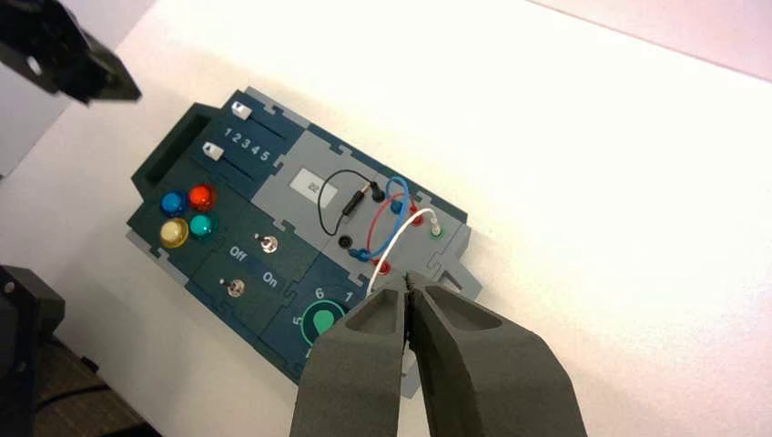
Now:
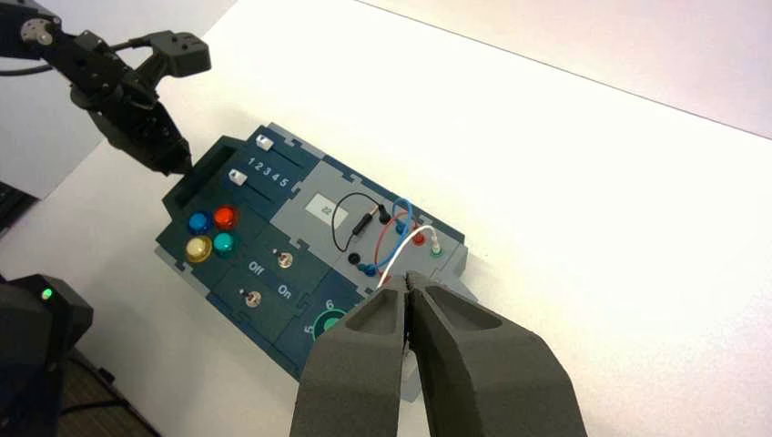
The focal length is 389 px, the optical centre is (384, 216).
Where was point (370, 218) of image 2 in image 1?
[362, 195]
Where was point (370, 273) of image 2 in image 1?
[364, 259]
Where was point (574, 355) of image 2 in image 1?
[584, 339]
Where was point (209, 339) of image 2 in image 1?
[195, 325]
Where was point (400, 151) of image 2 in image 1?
[394, 116]
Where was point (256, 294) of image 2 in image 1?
[238, 283]
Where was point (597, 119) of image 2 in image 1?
[614, 76]
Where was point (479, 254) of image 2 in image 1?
[482, 231]
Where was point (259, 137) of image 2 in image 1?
[236, 105]
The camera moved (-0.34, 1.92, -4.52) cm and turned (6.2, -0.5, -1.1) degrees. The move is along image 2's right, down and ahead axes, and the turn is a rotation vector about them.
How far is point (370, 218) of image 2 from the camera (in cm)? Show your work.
Match in image 1: (362, 195)
Lens distortion: small
Without the rotation = (362, 195) rotated by (-6.2, 0.5, 1.1) degrees = (365, 237)
Disparity in y = 237 - 218 = 19 px
Pixels from centre = 237 - 216 = 21 px
Depth = (focal length · move down - pixels from centre · move ahead) / disparity = (389 · 1.92 - 21 · (-4.52)) / 19 = (746.88 - (-94.92)) / 19 = 841.8 / 19 = 44.3 cm
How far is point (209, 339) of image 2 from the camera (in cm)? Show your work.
Match in image 1: (195, 325)
Lens distortion: small
Without the rotation = (195, 325) rotated by (-6.2, 0.5, 1.1) degrees = (190, 368)
Disparity in y = 368 - 339 = 29 px
Pixels from centre = 368 - 216 = 152 px
Depth = (focal length · move down - pixels from centre · move ahead) / disparity = (389 · 1.92 - 152 · (-4.52)) / 29 = (746.88 - (-687.04)) / 29 = 1433.92 / 29 = 49.4 cm
